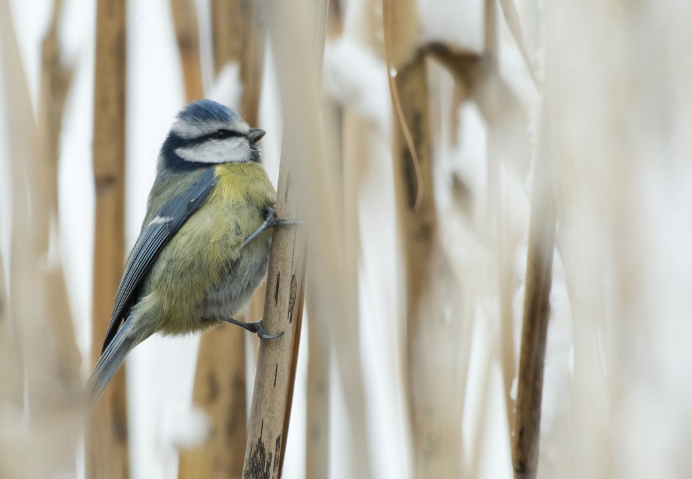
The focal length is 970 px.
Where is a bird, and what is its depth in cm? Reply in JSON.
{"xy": [195, 236], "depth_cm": 32.1}
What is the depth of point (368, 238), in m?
0.268
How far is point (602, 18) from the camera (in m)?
0.222
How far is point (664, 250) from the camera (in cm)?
21.9
